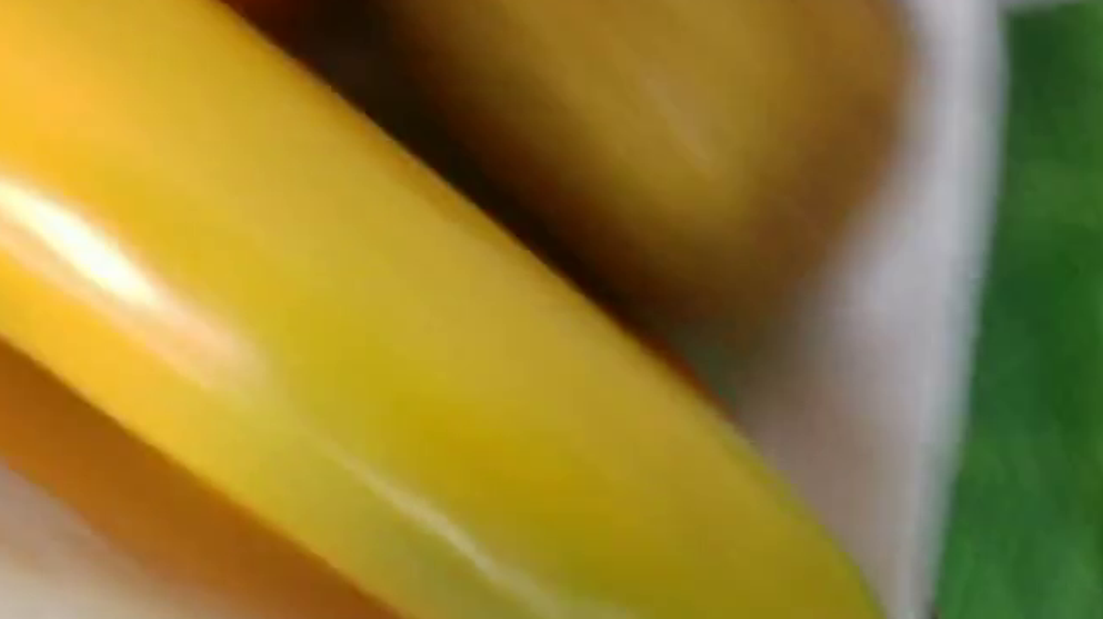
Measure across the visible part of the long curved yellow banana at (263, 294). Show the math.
True size ≈ 3.5 cm
Opposite edges: (159, 450), (375, 128)
Apparent size = √((375 - 159)² + (450 - 128)²) = 388 px
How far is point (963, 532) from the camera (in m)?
0.25
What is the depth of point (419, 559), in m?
0.14
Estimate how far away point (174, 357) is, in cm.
13.0
